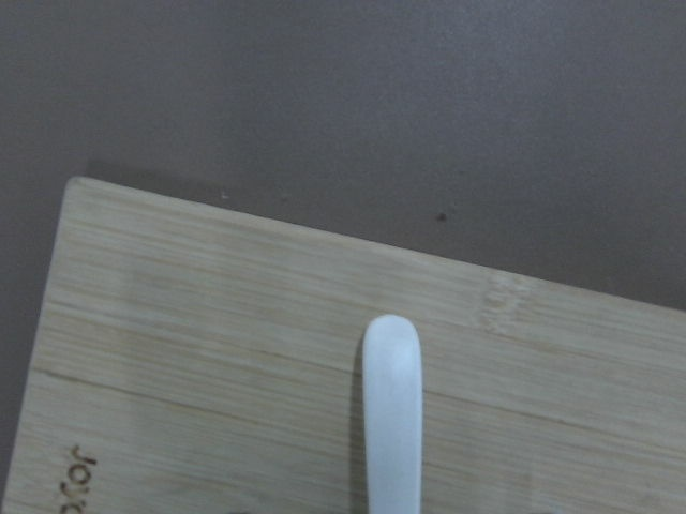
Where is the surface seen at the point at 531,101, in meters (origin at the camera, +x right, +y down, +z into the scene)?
(0.064, -0.053, 0.169)

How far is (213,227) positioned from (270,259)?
2.1 centimetres

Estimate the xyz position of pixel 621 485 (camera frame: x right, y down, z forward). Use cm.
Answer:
(8.7, 7.2, 15.5)

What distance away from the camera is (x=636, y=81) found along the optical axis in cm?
16.7

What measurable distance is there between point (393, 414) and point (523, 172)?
92 millimetres

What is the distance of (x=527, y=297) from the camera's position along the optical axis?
0.154m

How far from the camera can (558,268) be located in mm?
169

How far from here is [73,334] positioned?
0.520 ft

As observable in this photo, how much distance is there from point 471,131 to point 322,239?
64 millimetres

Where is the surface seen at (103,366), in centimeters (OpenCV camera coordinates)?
(-7.7, 3.6, 15.8)

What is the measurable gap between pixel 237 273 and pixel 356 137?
0.202 ft

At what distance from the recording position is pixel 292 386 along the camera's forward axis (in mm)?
157

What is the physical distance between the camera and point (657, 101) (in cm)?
16.7

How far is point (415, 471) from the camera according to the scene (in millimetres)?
141

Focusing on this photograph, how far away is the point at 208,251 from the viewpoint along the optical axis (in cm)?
15.7

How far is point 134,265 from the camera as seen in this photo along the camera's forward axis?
6.20 inches

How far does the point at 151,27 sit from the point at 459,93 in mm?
109

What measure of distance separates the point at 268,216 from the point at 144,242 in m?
0.041
